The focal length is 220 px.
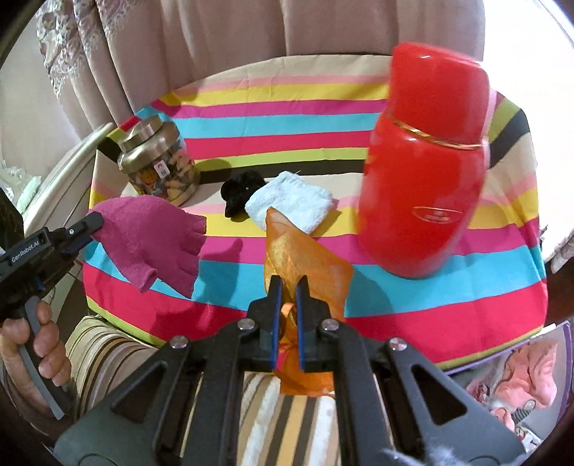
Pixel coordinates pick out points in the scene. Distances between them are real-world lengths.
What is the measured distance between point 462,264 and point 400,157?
0.191 metres

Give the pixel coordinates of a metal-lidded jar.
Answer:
[157, 159]

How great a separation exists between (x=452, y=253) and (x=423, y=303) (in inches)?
3.40

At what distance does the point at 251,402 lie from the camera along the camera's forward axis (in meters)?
0.138

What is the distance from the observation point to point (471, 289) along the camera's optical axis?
19.9cm

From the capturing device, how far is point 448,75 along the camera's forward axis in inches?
3.53

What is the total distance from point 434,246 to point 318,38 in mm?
535

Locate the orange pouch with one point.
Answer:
(305, 261)

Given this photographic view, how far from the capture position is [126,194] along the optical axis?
40.1cm

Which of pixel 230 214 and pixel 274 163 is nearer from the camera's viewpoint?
pixel 230 214

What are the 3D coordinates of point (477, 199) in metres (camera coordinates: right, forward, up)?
(0.167, 0.142, 0.025)

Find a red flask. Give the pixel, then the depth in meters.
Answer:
[423, 172], 0.139 meters

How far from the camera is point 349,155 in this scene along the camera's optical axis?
40.2 centimetres

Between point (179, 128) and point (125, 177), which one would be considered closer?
point (125, 177)

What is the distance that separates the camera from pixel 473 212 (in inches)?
5.98

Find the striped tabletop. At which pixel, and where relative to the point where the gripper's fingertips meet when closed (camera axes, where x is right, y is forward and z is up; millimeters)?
[358, 107], offset (172, 343, 335)

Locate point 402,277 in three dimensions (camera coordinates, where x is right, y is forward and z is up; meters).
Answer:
(0.135, 0.234, -0.060)

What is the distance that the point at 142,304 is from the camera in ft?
0.898

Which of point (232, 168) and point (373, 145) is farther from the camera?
point (232, 168)

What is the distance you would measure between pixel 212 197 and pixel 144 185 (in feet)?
0.441

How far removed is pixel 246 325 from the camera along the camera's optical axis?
0.253 ft
